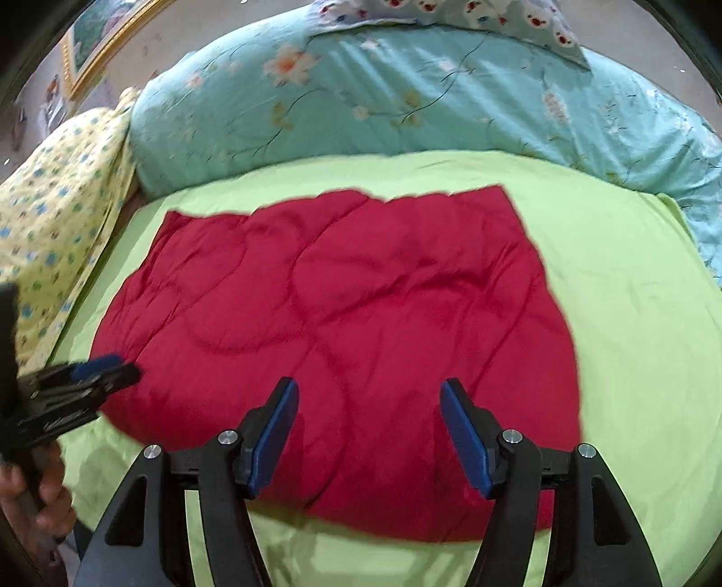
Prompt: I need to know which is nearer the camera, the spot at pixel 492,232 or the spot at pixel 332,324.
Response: Pretty sure it's the spot at pixel 332,324.

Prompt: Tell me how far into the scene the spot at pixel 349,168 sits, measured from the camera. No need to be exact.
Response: The camera is 0.48 meters from the spot at pixel 349,168.

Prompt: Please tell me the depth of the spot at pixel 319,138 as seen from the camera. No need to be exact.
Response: Around 0.48 meters.

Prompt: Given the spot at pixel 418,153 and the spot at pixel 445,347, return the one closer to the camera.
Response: Looks like the spot at pixel 445,347.

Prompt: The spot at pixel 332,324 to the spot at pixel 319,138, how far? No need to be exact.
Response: roughly 0.47 meters

